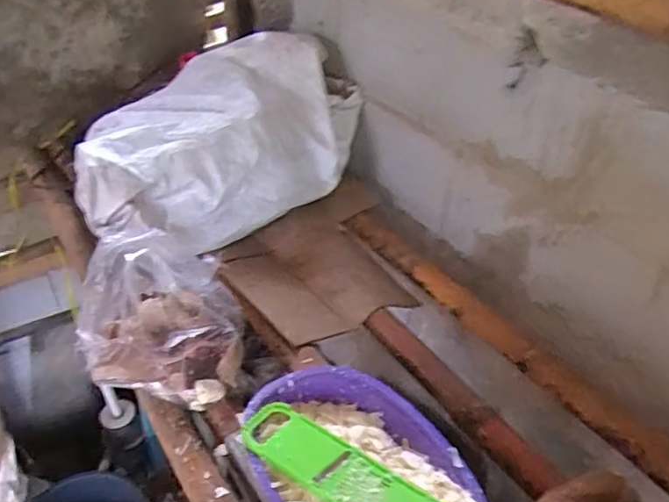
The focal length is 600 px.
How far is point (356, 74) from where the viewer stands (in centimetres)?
134.4

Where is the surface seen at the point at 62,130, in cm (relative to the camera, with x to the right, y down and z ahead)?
(-62.5, -27.7, 135.2)

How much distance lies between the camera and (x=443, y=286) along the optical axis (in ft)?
3.529

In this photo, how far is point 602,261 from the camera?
3.098ft

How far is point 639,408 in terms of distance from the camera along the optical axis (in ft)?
3.158

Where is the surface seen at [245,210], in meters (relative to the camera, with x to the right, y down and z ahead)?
(-0.164, -0.074, 1.089)

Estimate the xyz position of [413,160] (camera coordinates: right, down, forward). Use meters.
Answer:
(0.157, -0.181, 1.224)

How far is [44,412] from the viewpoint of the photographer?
158.8cm

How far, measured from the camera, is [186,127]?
1.073 m

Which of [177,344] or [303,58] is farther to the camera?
[303,58]

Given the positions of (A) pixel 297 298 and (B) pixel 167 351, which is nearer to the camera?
(B) pixel 167 351

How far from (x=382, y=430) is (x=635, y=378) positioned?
1.529ft

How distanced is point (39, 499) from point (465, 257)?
3.727 ft

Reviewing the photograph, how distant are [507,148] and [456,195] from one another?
0.148m

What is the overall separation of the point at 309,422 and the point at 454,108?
682mm

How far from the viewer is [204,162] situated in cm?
104.6

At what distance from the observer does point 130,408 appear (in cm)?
161.9

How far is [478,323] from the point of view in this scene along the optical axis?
1.021m

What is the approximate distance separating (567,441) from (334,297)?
1.724ft

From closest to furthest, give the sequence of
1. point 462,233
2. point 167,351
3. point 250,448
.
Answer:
1. point 250,448
2. point 167,351
3. point 462,233

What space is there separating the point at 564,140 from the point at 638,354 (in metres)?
0.348

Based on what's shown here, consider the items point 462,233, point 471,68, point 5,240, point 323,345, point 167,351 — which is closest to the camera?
point 167,351

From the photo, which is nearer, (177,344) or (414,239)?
(177,344)
